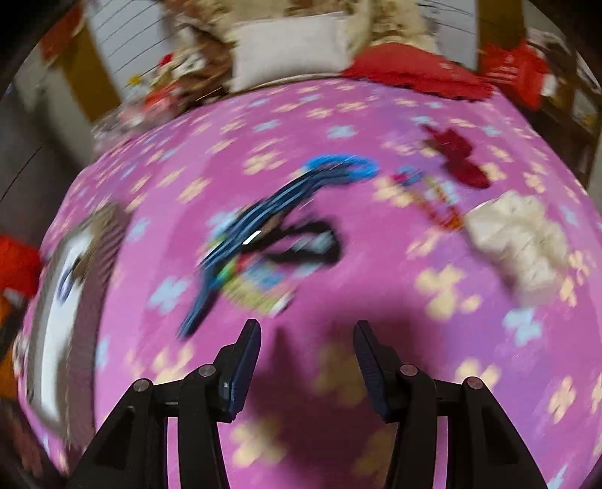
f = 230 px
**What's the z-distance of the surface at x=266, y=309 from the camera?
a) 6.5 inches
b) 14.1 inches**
a

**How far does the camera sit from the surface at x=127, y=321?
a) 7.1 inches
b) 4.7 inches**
a

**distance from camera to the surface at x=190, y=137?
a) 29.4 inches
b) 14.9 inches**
b

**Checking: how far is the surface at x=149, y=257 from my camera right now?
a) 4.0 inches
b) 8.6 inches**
b

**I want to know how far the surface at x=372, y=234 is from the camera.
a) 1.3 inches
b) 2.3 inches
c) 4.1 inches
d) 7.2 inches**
d

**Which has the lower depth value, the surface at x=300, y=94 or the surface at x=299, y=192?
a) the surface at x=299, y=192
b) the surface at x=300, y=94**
a

